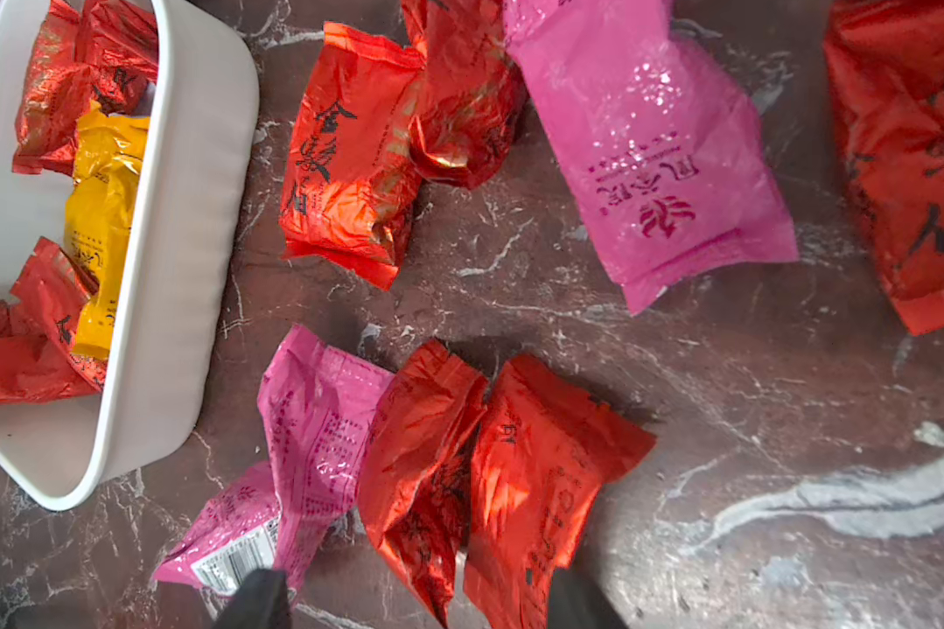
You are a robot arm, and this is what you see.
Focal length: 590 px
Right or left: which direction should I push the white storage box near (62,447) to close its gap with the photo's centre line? right
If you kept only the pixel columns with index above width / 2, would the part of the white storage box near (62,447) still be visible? no
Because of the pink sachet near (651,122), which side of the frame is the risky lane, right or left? right
